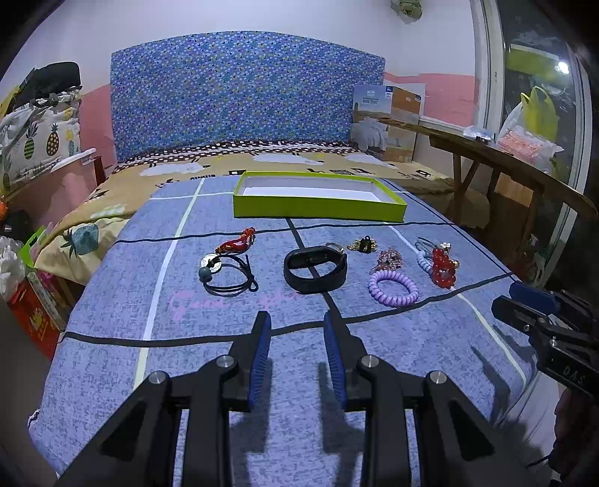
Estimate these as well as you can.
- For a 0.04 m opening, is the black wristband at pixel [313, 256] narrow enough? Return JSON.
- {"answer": false}
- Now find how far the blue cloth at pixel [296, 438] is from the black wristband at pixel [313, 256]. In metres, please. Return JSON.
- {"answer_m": 0.176}
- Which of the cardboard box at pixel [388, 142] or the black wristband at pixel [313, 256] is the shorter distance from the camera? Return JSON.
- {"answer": "black wristband"}
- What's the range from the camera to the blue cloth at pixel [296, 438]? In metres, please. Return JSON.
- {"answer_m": 0.102}
